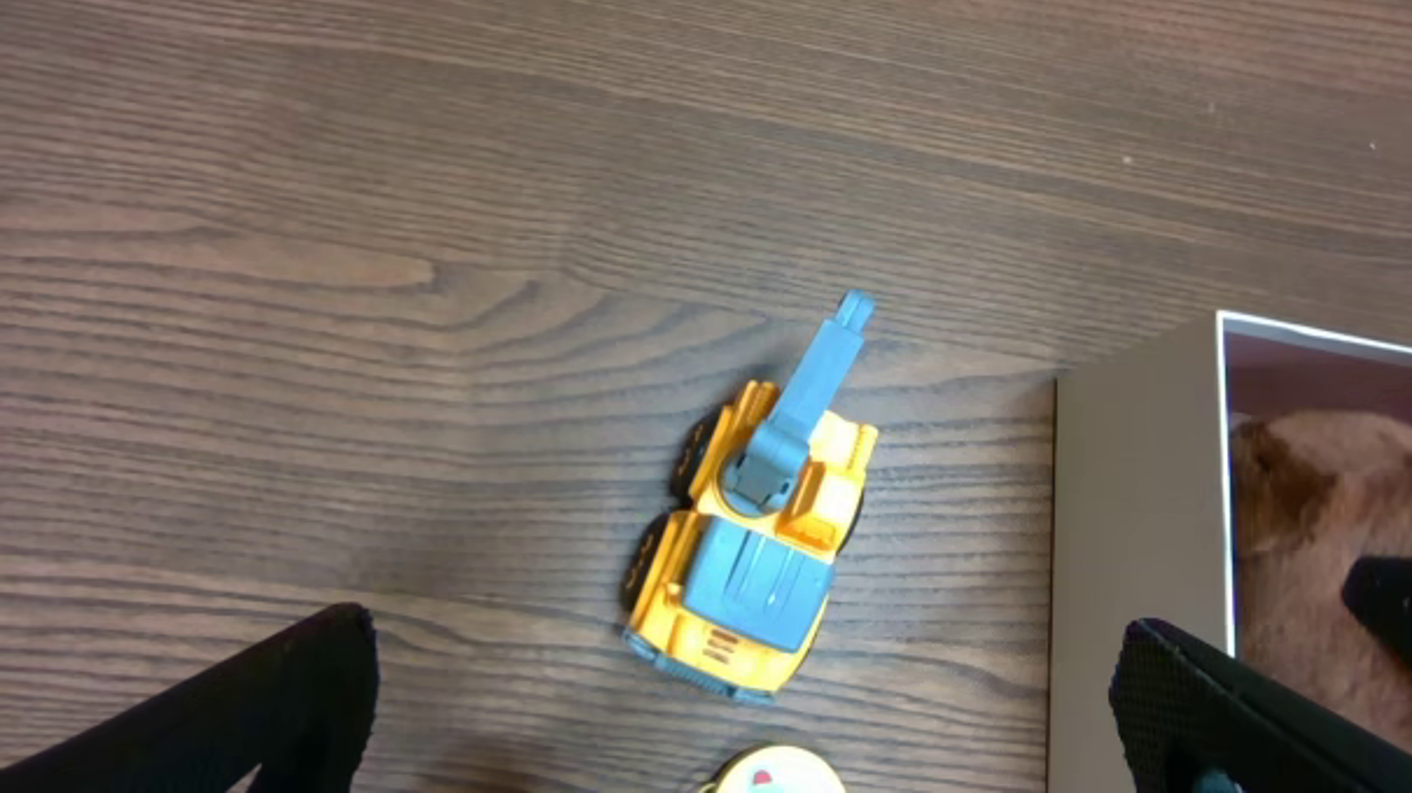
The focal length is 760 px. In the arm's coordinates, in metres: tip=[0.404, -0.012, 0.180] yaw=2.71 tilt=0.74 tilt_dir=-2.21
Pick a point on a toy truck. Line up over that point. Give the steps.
Toy truck: pixel (734, 563)
Going straight down, the gripper lands at: (659, 607)
Offset right in the picture ≈ 0.019 m
Offset up in the picture ≈ 0.013 m
Picture right, in the arm's axes = (cos(yaw), sin(yaw)) = (cos(2.71), sin(2.71)) = (-0.908, 0.418)
Picture up, in the arm's axes = (-sin(yaw), cos(yaw)) = (-0.418, -0.908)
Move = offset right * picture right + offset up * picture up = 0.019 * (-0.908, 0.418) + 0.013 * (-0.418, -0.908) = (-0.023, -0.004) m
New position = tip + move = (0.404, -0.012) + (-0.023, -0.004) = (0.381, -0.016) m
Length of the move = sqrt((-0.023)^2 + (-0.004)^2) = 0.023 m
Already lined up (within 0.02 m)? 0.023 >= 0.02, so no
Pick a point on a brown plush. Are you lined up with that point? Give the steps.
Brown plush: pixel (1350, 488)
Going straight down, the gripper lands at: (659, 607)
Offset right in the picture ≈ 0.210 m
Offset up in the picture ≈ 0.036 m
Picture right, in the arm's axes = (cos(yaw), sin(yaw)) = (cos(2.71), sin(2.71)) = (-0.908, 0.418)
Picture up, in the arm's axes = (-sin(yaw), cos(yaw)) = (-0.418, -0.908)
Move = offset right * picture right + offset up * picture up = 0.210 * (-0.908, 0.418) + 0.036 * (-0.418, -0.908) = (-0.206, 0.055) m
New position = tip + move = (0.404, -0.012) + (-0.206, 0.055) = (0.198, 0.043) m
Length of the move = sqrt((-0.206)^2 + 0.055^2) = 0.213 m
Lined up (within 0.02 m)? 0.213 >= 0.02, so no
